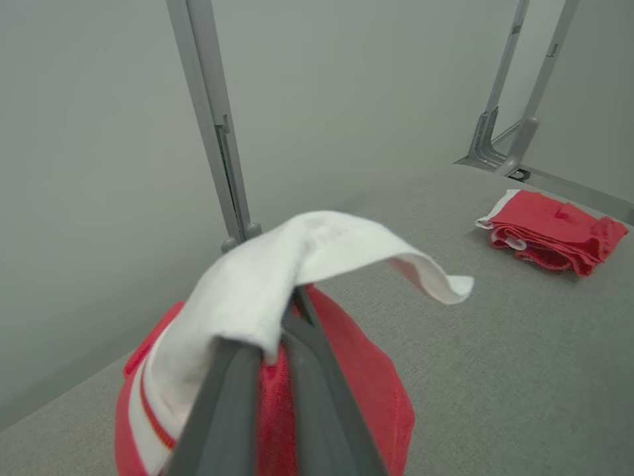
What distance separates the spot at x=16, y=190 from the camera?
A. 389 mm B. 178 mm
A.
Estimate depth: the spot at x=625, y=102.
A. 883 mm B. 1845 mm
A.
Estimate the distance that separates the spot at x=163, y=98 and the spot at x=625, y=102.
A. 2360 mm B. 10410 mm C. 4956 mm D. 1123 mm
D.
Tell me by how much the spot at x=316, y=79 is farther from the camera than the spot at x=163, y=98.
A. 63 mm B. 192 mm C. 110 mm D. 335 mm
B.
